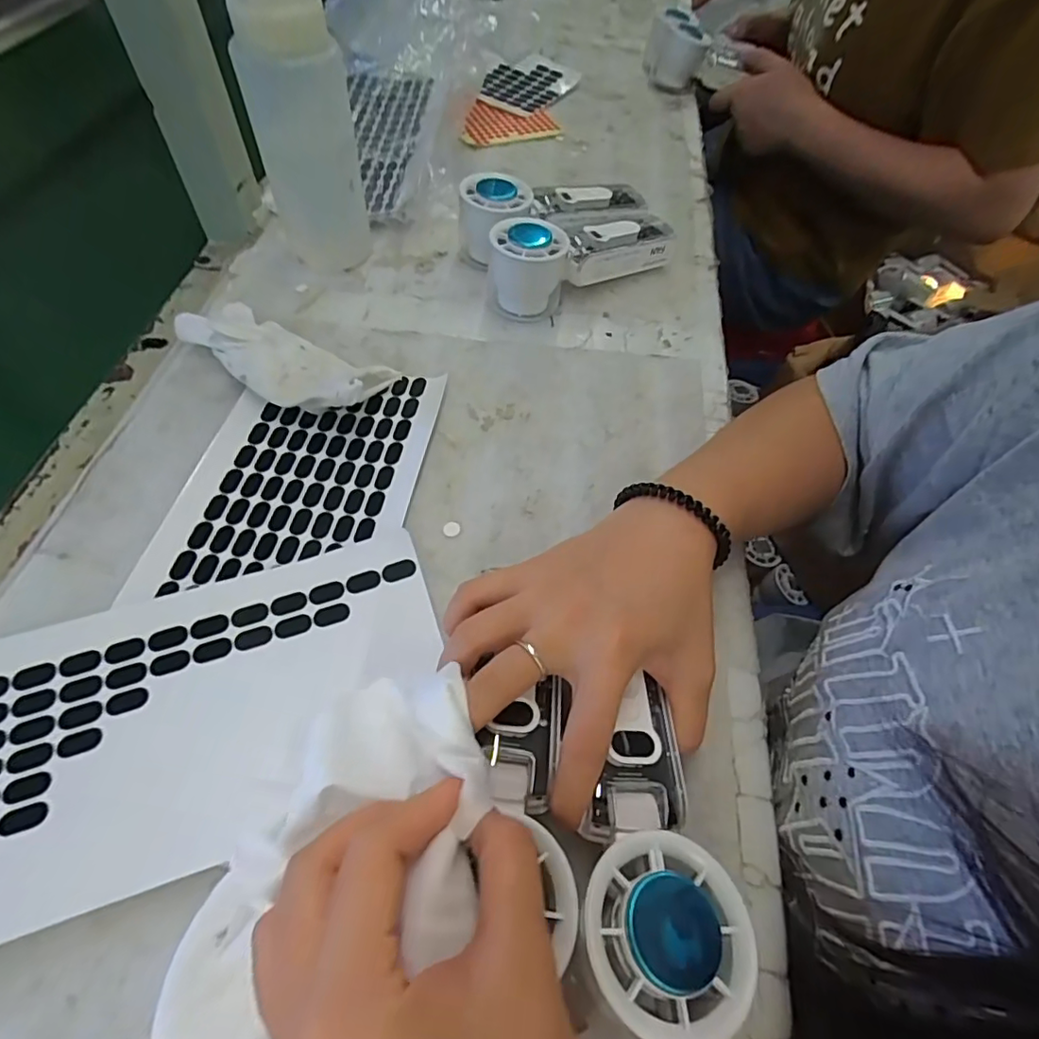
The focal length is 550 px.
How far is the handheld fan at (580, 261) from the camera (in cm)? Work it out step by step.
Edges: (489, 266), (668, 260)
Physical span ≈ 14.2 cm
Span in the image = √((668 - 489)² + (266 - 260)²) = 179 px
Depth = focal length · physical span / span in the image = 550 · 14.2 / 179 = 43.6 cm
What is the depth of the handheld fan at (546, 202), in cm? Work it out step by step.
Edges: (462, 254), (635, 190)
Physical span ≈ 15.6 cm
Span in the image = √((635 - 462)² + (254 - 190)²) = 184 px
Depth = focal length · physical span / span in the image = 550 · 15.6 / 184 = 46.6 cm
